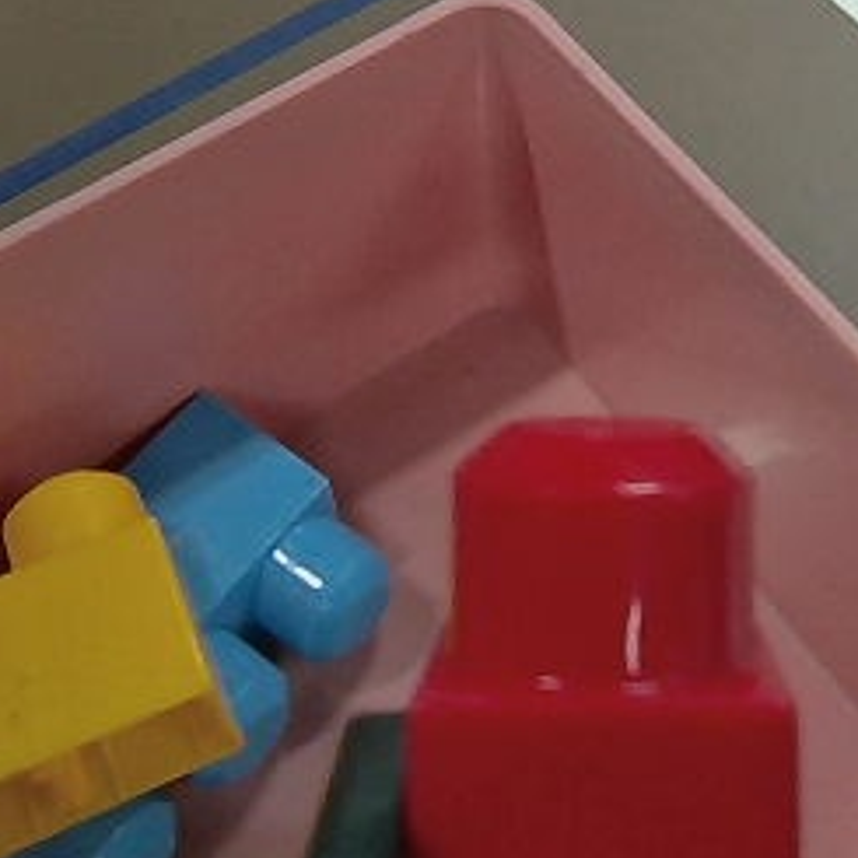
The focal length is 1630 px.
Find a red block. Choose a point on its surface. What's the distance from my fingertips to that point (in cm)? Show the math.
Where the fingertips would meet: at (683, 799), depth ≈ 16.0 cm
Red block: at (600, 719), depth ≈ 13.1 cm
Ahead = object depth − fingertip depth = 13.1 − 16.0 = -2.9 cm
Right of the fingertips ≈ -0.9 cm
Down from the fingertips ≈ -1.7 cm
Total distance = √(ahead² + right² + down²) = √((-2.9)² + (-0.9)² + (-1.7)²) = 3.5 cm
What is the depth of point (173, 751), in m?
0.29
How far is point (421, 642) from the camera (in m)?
0.35
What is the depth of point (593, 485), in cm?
13.9
